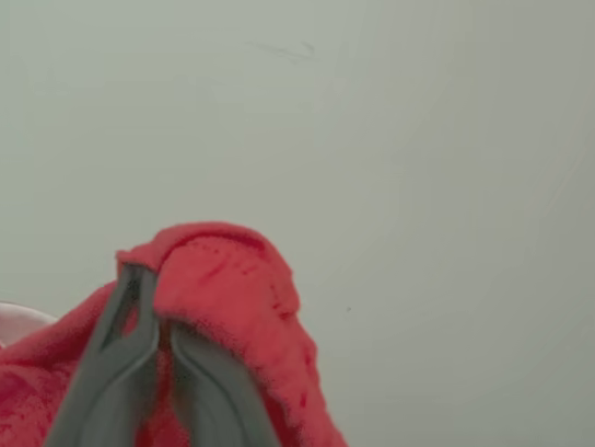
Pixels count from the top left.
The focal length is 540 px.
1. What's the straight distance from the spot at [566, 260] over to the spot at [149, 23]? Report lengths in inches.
About 22 in.
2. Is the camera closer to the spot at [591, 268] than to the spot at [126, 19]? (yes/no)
No.
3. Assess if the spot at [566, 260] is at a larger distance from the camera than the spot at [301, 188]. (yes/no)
Yes.
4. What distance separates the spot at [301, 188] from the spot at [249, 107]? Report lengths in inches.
About 4 in.
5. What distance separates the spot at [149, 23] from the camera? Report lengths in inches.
About 19 in.
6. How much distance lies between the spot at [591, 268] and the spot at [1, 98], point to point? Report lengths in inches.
About 28 in.
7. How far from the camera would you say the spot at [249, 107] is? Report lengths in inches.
About 21 in.
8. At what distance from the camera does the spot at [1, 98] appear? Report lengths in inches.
About 17 in.
